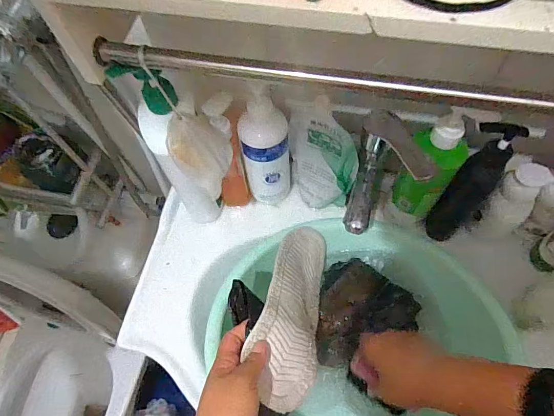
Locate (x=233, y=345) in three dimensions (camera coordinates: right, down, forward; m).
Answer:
(-0.044, 0.140, 0.376)

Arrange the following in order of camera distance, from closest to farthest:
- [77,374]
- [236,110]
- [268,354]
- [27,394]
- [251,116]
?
[268,354] → [251,116] → [236,110] → [27,394] → [77,374]

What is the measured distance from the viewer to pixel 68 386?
1088 mm

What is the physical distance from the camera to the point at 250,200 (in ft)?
1.949

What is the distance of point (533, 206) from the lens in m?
0.475

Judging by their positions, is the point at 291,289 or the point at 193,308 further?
the point at 193,308

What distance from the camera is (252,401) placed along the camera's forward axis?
0.316m

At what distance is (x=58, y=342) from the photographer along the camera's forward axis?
3.511 feet

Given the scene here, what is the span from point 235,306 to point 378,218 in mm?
273

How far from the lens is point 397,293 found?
1.745 ft

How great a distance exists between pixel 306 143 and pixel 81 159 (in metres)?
0.415

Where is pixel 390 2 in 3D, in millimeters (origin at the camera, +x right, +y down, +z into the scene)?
(72, -130, 233)

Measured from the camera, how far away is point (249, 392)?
1.041 ft

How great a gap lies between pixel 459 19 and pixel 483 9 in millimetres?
17

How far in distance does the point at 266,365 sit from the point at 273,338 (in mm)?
29

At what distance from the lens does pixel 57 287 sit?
2.503 ft

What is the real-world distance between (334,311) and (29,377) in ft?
3.108

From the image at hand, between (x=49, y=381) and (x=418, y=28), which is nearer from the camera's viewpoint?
(x=418, y=28)

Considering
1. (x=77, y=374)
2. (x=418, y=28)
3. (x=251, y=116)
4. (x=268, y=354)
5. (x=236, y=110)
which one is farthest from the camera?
(x=77, y=374)

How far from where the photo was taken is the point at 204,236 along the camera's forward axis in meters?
0.575

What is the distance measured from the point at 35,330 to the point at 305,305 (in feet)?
2.981

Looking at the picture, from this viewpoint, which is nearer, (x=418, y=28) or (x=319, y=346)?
(x=418, y=28)

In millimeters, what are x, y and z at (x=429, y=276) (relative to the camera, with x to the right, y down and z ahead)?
(211, 95, 513)
